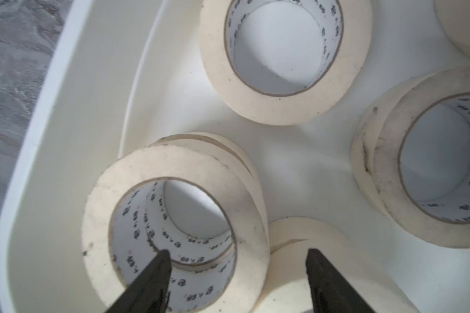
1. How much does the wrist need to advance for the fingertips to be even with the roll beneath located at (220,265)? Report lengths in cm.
Around 3.4 cm to go.
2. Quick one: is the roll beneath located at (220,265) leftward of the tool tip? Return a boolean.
true
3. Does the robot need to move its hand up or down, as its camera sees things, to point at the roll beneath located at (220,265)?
Shift down.
